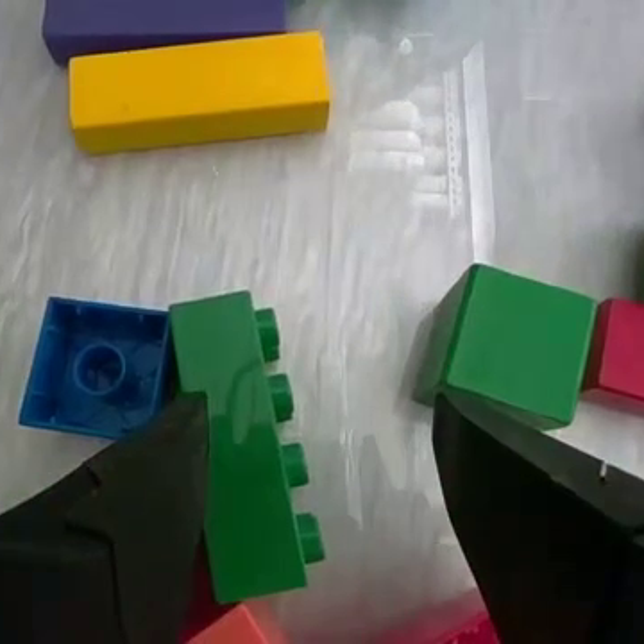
If the hand keeps moving straight where it points, how far until the fingertips are level with the long green block?
Answer:
0.4 inches
In the gripper's own frame, what is the left/right and up/down move toward the long green block?
Answer:
left by 0.6 inches and down by 0.5 inches
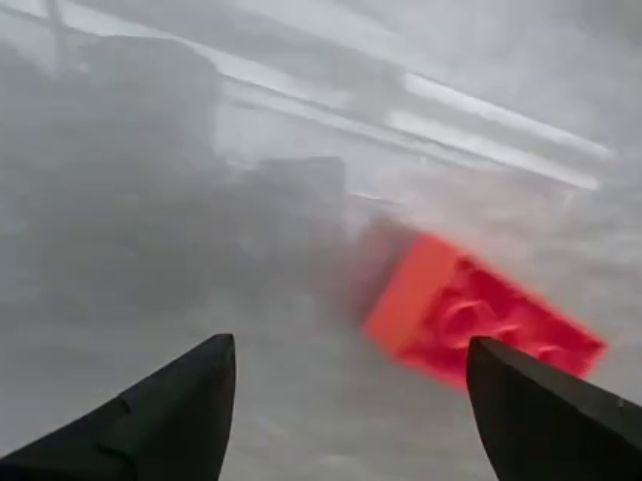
If the hand keeps moving straight where it points, how far until the fingertips are level with the red block at 481,310?
Options: 0.2 inches | 0.8 inches | 0.4 inches | 1.6 inches
Answer:
0.8 inches
In the gripper's own frame, what is the left/right and up/down move toward the red block at 481,310?
Options: left by 1.4 inches and up by 0.1 inches | right by 1.4 inches and up by 0.1 inches
Answer:
right by 1.4 inches and up by 0.1 inches
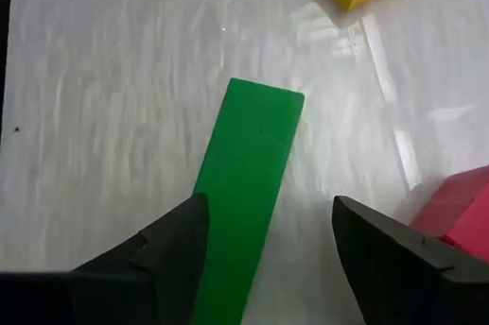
If the hand keeps moving straight where it points, how far until the fingertips are level with the long green block at 246,166?
Answer:
0.3 inches
In the gripper's own frame, what is the left/right and up/down move toward the long green block at 246,166?
Answer:
left by 0.4 inches and up by 0.5 inches
